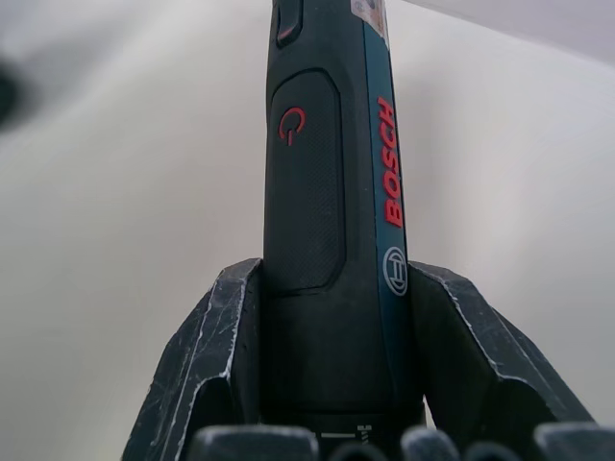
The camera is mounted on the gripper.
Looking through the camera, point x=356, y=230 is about 3.3 in away.
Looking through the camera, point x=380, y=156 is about 3.6 in away.
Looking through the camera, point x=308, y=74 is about 3.9 in away.
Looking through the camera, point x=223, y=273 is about 3.4 in away.
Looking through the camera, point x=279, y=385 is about 3.1 in away.
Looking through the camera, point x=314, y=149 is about 3.6 in away.
